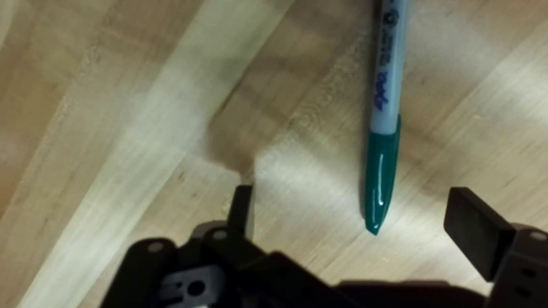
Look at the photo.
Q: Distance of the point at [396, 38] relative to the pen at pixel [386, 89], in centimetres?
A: Approximately 1.9 centimeters
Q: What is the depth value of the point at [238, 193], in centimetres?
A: Approximately 14.5 centimeters
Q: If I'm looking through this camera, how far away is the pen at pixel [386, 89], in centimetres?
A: Approximately 13.5 centimeters
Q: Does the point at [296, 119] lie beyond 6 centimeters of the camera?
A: Yes
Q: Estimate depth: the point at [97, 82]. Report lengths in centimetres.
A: Approximately 14.3 centimeters
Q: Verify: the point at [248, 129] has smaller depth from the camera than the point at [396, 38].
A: No
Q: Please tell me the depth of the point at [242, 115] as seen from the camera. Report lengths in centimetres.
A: Approximately 14.8 centimeters
